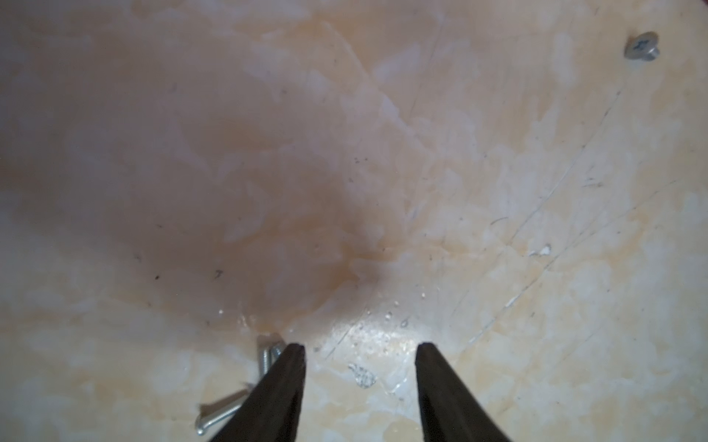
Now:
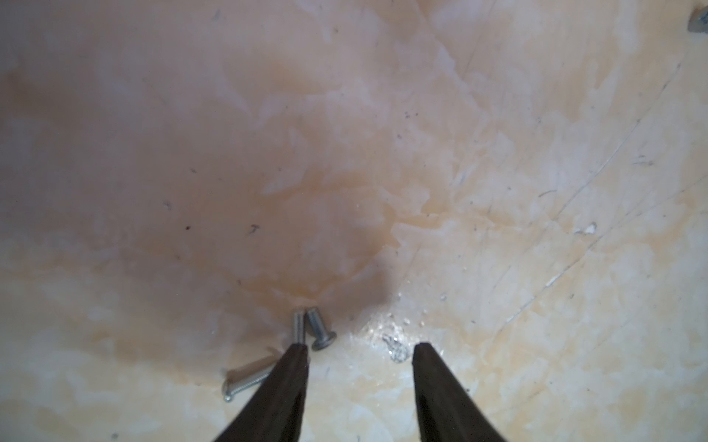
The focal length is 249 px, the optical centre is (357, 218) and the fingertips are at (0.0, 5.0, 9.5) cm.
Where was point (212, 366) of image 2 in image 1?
[187, 401]
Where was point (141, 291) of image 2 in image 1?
[116, 337]
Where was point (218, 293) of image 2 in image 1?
[188, 334]
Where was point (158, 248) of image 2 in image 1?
[130, 298]
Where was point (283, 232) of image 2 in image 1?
[246, 275]
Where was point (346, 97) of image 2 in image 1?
[298, 149]
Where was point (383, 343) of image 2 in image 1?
[349, 370]
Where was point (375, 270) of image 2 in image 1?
[337, 303]
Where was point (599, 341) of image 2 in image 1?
[563, 355]
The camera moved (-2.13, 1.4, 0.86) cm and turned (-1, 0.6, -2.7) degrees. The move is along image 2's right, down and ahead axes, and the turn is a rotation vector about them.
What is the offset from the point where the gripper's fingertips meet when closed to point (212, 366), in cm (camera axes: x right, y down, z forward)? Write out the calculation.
Same point in image 1: (187, 401)
Lens distortion: small
Without the rotation = (187, 401) rotated by (1, -0.6, 2.7) degrees = (177, 388)
Disparity in x = 177 - 212 = -35 px
Pixels from centre = 177 - 357 = -180 px
Depth = (focal length × move right - pixels from centre × move ahead) / disparity = (249 × (-2.13) - (-180) × 0.86) / (-35) = (-530.37 - (-154.8)) / (-35) = -375.57 / (-35) = 10.7 cm
Right of the camera ≈ -6.2 cm
Down from the camera ≈ 6.0 cm
From the fingertips = (right, down, depth) - fingertips = (-6.2, 6.0, 10.7) - (0.0, 5.0, 9.5) = (-6.2, 1.0, 1.2) cm
Between the fingers? no
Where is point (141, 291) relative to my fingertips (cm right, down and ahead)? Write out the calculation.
Same point in image 1: (116, 337)
Lens distortion: small
Without the rotation = (116, 337) rotated by (1, -0.6, 2.7) degrees = (108, 321)
Disparity in x = 108 - 141 = -33 px
Pixels from centre = 108 - 357 = -249 px
Depth = (focal length × move right - pixels from centre × move ahead) / disparity = (249 × (-2.13) - (-249) × 0.86) / (-33) = (-530.37 - (-214.14)) / (-33) = -316.23 / (-33) = 9.6 cm
Right of the camera = (x - centre x) × depth / focal length = (141 - 357) × 9.6 / 249 = -8.3 cm
Down from the camera = (y - centre y) × depth / focal length = (291 - 218) × 9.6 / 249 = 2.8 cm
From the fingertips = (right, down, depth) - fingertips = (-8.3, 2.8, 9.6) - (0.0, 5.0, 9.5) = (-8.3, -2.2, 0.1) cm
Between the fingers? no
